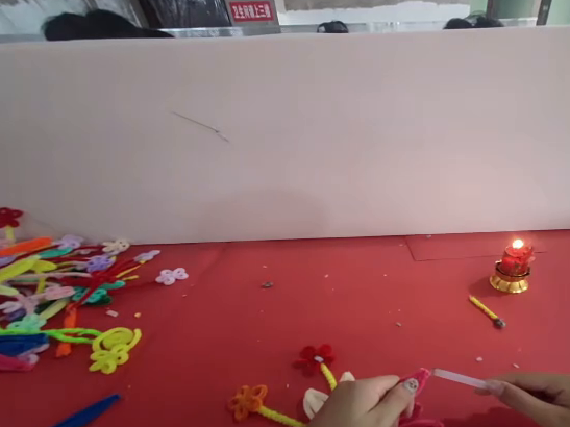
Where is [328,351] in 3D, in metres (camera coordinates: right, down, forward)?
(0.049, 0.211, 0.378)

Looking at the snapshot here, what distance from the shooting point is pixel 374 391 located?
9.78 inches

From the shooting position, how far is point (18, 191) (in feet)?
2.711

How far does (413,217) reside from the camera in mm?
573

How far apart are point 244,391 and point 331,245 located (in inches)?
12.94

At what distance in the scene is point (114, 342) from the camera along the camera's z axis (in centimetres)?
47.6

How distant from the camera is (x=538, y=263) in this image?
442 millimetres

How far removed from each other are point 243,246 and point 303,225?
11.9cm

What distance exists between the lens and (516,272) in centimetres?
38.2

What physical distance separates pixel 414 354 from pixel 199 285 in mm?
353

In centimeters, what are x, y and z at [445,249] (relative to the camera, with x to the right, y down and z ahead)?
(27.1, 8.1, 52.8)

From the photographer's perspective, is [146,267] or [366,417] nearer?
[366,417]

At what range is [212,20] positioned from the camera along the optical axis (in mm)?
3626

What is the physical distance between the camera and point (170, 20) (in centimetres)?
379.7

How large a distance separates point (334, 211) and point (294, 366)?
34.9cm

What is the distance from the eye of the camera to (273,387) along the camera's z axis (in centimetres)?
36.0

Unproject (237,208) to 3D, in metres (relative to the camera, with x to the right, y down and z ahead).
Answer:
(-0.080, -0.010, 0.683)

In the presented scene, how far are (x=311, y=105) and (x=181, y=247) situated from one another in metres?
0.413

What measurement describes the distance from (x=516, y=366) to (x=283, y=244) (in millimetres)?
446
